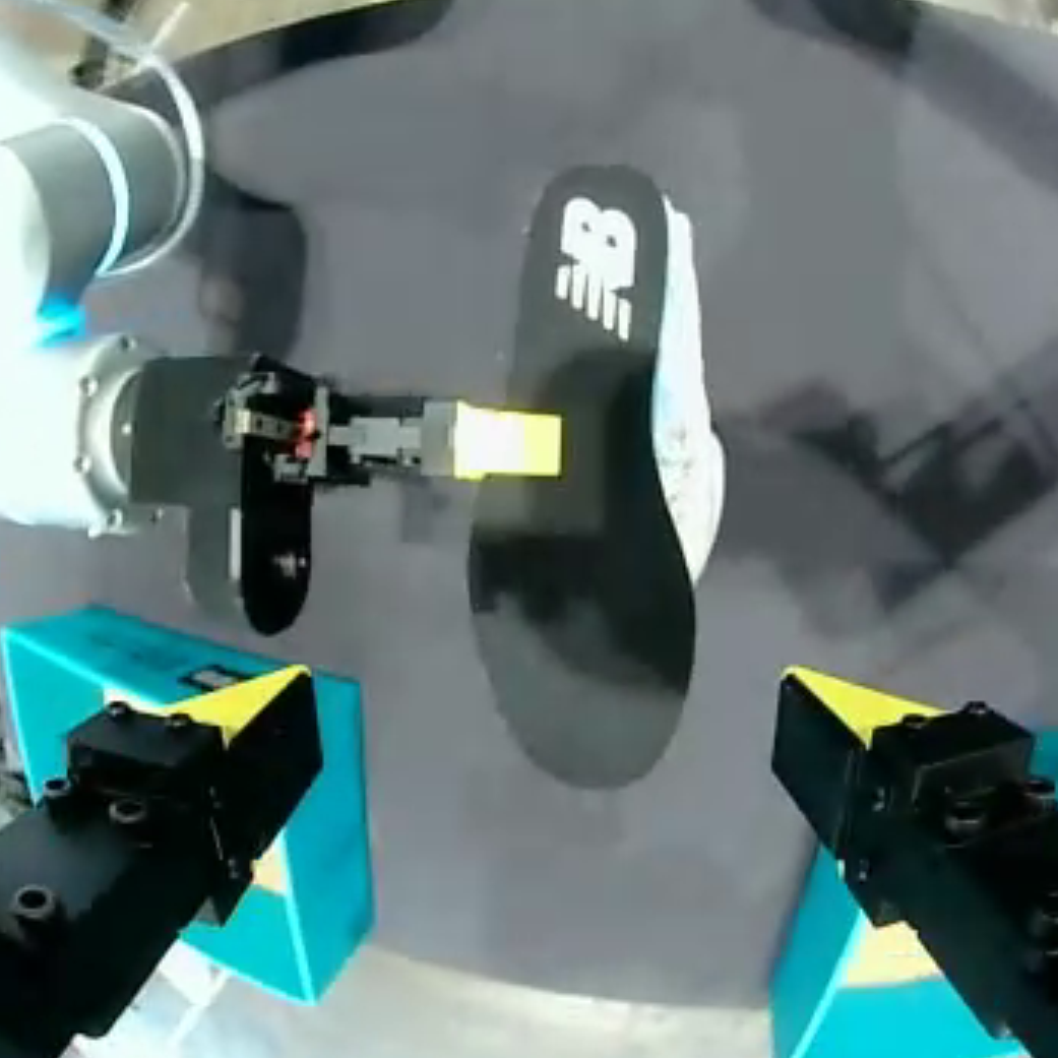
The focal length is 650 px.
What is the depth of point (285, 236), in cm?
53.3
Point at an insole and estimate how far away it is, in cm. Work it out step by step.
Position in the image: (577, 586)
Edges: (481, 485), (657, 473)
Span in pixels = sqrt((657 - 481)**2 + (485 - 473)**2) = 176 px
Real span ~ 6.7 cm
Distance from the camera = focal length * real span / span in pixels = 650 * 6.7 / 176 = 24.7 cm
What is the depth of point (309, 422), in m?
0.23
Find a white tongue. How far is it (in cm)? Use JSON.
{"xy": [681, 407], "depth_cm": 36.0}
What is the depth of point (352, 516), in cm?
51.4
